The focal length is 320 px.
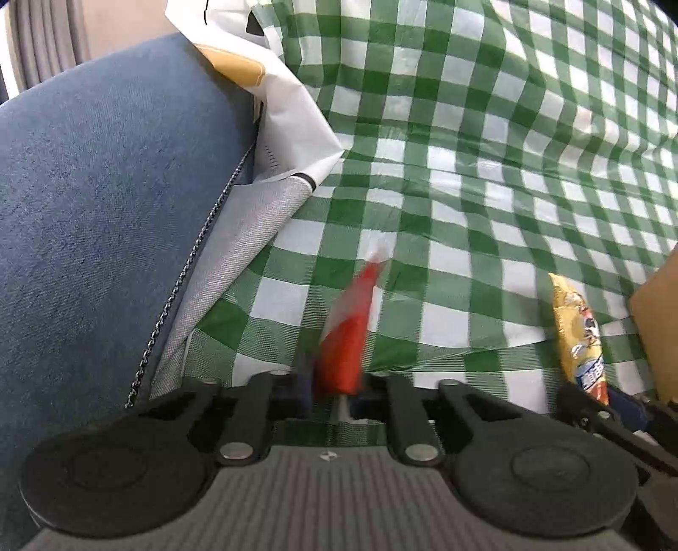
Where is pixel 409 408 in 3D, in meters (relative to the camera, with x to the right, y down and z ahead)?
(0.021, 0.034, 0.078)

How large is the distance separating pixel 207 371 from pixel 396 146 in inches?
12.08

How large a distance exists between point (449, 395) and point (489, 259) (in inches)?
7.12

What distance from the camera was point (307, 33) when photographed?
9.53 inches

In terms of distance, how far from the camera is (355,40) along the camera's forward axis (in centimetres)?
25.5

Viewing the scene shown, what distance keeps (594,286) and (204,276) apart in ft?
1.070

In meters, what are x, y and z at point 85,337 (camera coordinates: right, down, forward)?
(-0.097, 0.021, 0.095)

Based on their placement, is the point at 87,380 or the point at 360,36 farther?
the point at 360,36

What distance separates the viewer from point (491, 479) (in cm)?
4.7

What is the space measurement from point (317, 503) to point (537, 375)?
0.191 metres

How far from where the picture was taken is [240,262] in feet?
0.613

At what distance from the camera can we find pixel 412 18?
0.227m

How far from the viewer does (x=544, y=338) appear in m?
0.189

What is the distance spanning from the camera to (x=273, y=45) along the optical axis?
0.718 ft

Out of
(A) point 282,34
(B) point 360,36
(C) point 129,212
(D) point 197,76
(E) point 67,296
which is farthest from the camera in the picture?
(B) point 360,36

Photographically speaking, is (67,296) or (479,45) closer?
(67,296)

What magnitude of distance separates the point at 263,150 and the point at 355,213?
0.110 meters

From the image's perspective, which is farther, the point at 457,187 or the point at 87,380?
the point at 457,187

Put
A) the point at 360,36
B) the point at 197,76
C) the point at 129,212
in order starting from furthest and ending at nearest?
1. the point at 360,36
2. the point at 197,76
3. the point at 129,212

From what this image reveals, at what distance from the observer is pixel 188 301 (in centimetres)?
17.1

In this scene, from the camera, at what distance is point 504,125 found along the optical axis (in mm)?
299

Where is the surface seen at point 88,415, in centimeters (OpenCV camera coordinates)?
(-9.8, 5.3, 9.1)

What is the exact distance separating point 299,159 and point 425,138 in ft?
0.628
